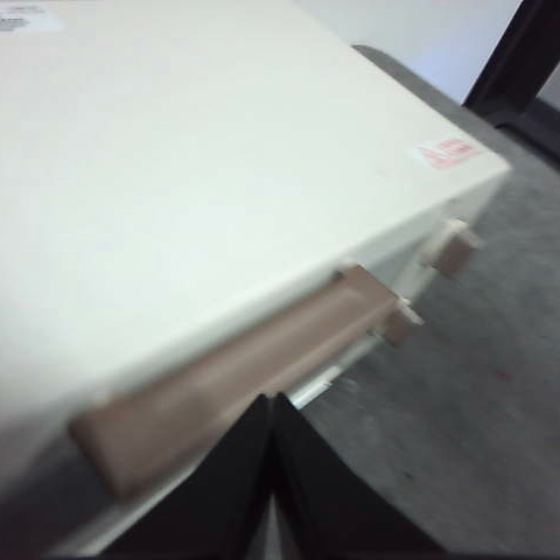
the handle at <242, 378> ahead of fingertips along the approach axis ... 47 millimetres
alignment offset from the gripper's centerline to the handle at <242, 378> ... left by 11 millimetres, down by 20 millimetres
